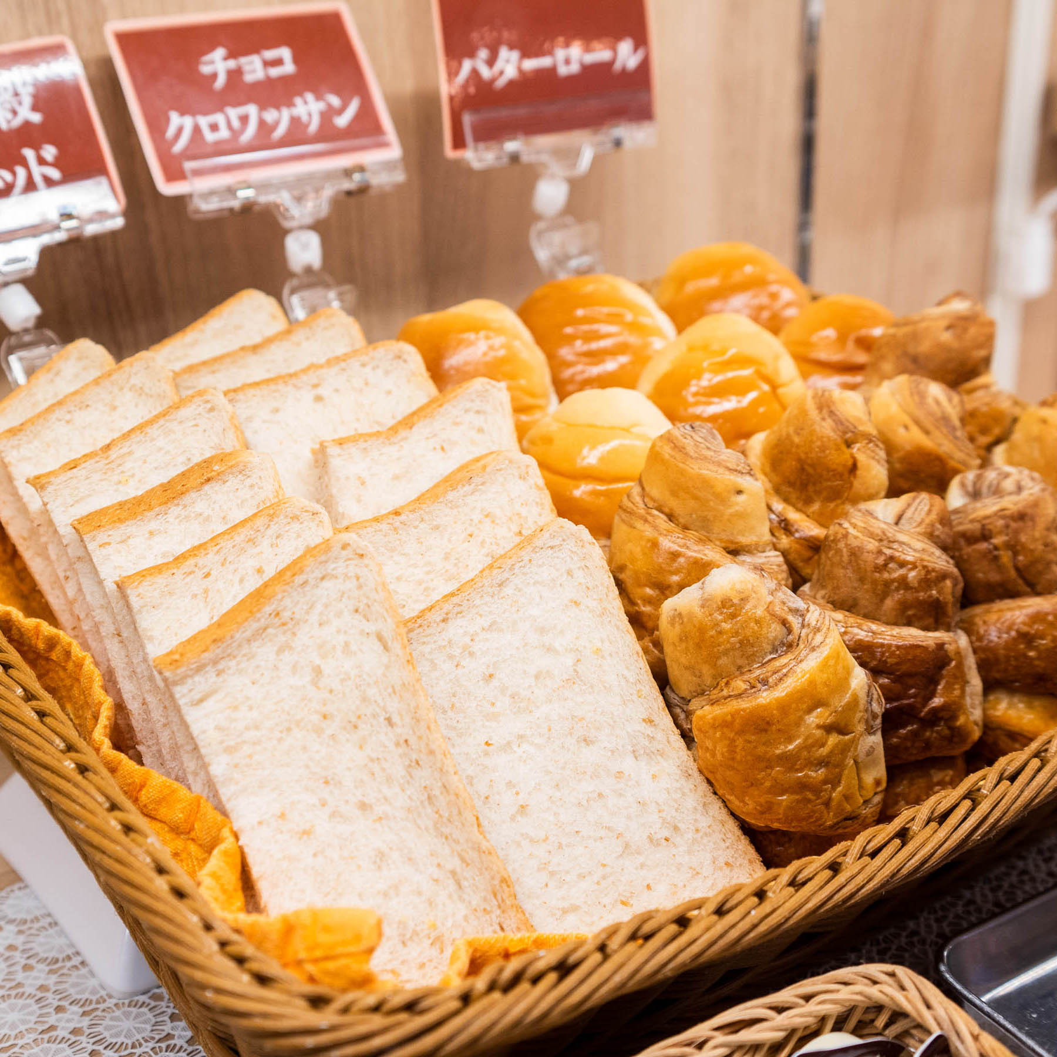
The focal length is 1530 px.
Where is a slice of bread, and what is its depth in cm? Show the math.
Pixel: (338, 762)
Edge pixels: (253, 594), (443, 968)
Size in pixels = sqrt((443 - 253)^2 + (968 - 594)^2) = 419 px
Actual size ≈ 10.4 cm
Distance from the camera = focal length * actual size / size in pixels = 1530 * 10.4 / 419 = 38.0 cm
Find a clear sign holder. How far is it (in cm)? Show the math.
Pixel: (293, 205)
Edge pixels: (185, 161), (354, 288)
Size in pixels = sqrt((354 - 185)^2 + (288 - 161)^2) = 211 px
Actual size ≈ 7.5 cm
Distance from the camera = focal length * actual size / size in pixels = 1530 * 7.5 / 211 = 54.4 cm
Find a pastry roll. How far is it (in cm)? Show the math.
Pixel: (775, 705)
Edge pixels: (703, 581), (849, 830)
Size in pixels = sqrt((849 - 703)^2 + (830 - 581)^2) = 289 px
Actual size ≈ 7.4 cm
Distance from the camera = focal length * actual size / size in pixels = 1530 * 7.4 / 289 = 39.2 cm
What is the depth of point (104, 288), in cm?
57.6
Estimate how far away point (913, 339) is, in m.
0.538
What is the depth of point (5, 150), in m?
0.495
